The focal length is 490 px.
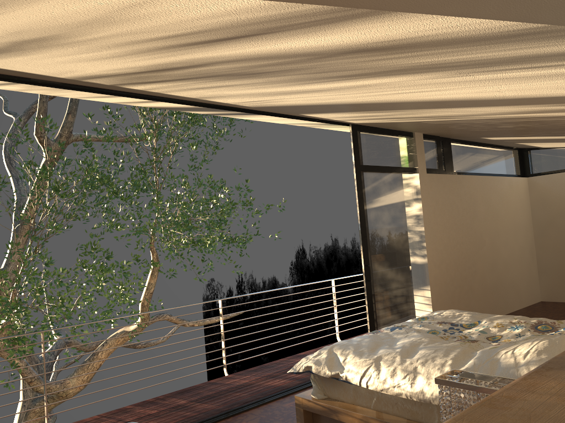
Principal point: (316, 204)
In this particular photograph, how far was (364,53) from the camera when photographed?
7.44 feet

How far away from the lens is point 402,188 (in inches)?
221

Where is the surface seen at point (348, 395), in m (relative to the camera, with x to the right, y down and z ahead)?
(0.20, 1.22, 3.10)

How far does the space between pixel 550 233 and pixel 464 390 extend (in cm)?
683

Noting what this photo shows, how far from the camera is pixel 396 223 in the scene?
5.46 m

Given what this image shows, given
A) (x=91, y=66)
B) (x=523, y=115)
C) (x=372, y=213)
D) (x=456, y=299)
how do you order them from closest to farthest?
(x=91, y=66) → (x=523, y=115) → (x=372, y=213) → (x=456, y=299)

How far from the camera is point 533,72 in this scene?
2573 millimetres

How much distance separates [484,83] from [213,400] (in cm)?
332

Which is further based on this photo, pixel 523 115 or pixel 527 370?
pixel 523 115

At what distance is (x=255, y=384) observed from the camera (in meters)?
4.56

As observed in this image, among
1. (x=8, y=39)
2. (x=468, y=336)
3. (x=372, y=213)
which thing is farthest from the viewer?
(x=372, y=213)

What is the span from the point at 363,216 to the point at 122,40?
3342 millimetres

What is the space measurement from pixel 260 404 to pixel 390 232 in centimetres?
231

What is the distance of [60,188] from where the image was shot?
6.82m

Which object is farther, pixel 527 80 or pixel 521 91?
pixel 521 91

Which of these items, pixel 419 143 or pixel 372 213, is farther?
pixel 419 143

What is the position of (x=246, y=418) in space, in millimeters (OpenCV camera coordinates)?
(-540, 1642, 3732)

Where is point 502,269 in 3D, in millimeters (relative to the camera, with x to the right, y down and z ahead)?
(2659, 928, 6964)

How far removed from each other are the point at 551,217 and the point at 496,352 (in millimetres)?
5672

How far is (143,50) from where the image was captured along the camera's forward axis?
2312 mm

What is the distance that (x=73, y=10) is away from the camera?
5.81ft

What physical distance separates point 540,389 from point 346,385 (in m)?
2.17

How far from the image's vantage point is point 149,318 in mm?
10170
